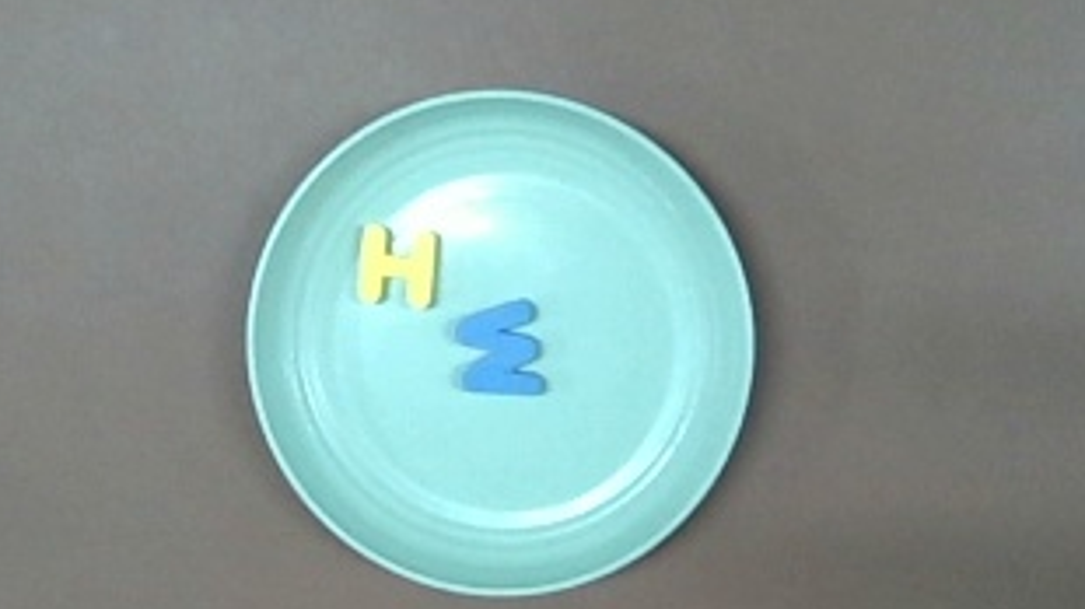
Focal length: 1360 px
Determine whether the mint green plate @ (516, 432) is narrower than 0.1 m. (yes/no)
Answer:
No.
